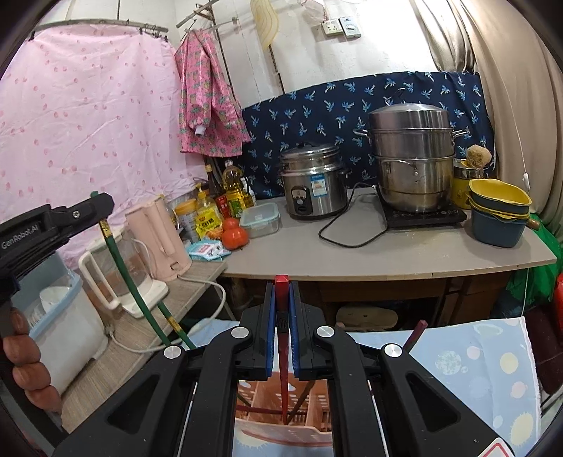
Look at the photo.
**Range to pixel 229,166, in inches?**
roughly 35 inches

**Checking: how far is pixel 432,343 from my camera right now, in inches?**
roughly 11 inches

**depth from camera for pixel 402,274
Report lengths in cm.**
roughly 44 centimetres

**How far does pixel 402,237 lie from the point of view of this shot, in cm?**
roughly 57 centimetres

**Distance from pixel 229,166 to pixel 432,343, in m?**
roughly 0.91 metres

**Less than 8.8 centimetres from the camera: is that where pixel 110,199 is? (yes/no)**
no

